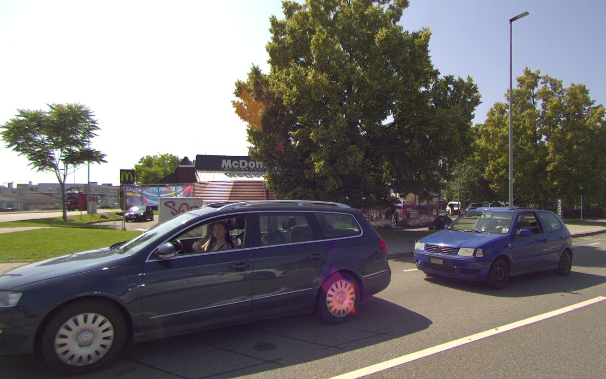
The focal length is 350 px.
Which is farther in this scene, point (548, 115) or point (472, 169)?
point (472, 169)

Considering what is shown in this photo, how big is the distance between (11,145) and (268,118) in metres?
23.7

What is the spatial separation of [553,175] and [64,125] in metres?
36.2

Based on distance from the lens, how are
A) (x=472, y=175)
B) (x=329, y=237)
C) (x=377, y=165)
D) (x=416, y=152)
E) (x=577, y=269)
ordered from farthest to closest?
(x=472, y=175), (x=377, y=165), (x=416, y=152), (x=577, y=269), (x=329, y=237)

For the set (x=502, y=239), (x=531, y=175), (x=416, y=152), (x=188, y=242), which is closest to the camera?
(x=188, y=242)

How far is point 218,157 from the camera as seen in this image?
28.6 meters

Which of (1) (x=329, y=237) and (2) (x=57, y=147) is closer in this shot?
(1) (x=329, y=237)

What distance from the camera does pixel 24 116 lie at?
2516 centimetres

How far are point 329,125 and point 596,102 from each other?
24070mm

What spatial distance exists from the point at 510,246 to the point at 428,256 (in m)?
1.45

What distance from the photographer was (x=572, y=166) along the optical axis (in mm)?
23788

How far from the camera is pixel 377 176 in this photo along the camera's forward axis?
55.4ft

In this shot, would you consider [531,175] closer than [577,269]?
No

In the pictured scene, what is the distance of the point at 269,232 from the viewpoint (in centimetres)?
513

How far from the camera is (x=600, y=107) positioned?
23295mm

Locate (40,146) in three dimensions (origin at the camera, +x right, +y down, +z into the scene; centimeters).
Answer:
(-1939, -306, 2572)

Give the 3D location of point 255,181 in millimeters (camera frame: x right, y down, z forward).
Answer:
(-3213, -516, 23552)

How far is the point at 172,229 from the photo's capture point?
3.54 m

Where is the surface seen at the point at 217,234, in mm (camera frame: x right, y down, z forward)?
(-1006, 504, 4067)

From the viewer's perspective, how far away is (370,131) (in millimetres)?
13076

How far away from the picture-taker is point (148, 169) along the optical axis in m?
60.9

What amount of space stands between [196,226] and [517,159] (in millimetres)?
27648

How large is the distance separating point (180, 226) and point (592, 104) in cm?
3122
